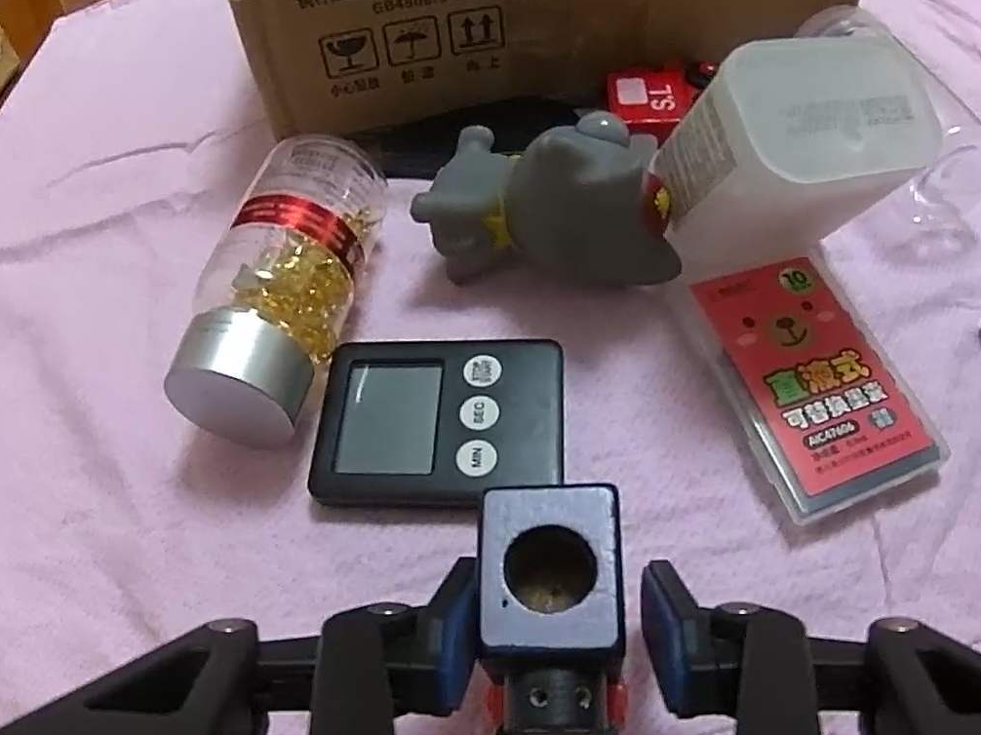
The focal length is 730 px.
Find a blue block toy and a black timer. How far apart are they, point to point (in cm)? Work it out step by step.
Blue block toy: pixel (550, 578), depth ≈ 13.5 cm
Black timer: pixel (442, 420), depth ≈ 19.3 cm
Difference in the image plane ≈ 4.2 cm
Depth difference = 19.3 - 13.5 = 5.8 cm
Total distance = sqrt(difference in the image plane^2 + depth difference^2) = sqrt(4.2^2 + 5.8^2) = 7.2 cm
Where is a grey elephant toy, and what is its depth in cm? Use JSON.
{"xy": [564, 212], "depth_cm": 19.2}
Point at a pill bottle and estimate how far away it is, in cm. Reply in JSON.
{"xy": [281, 293], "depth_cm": 18.1}
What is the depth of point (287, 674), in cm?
9.1
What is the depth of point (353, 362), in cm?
20.4
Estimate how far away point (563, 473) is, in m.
0.187
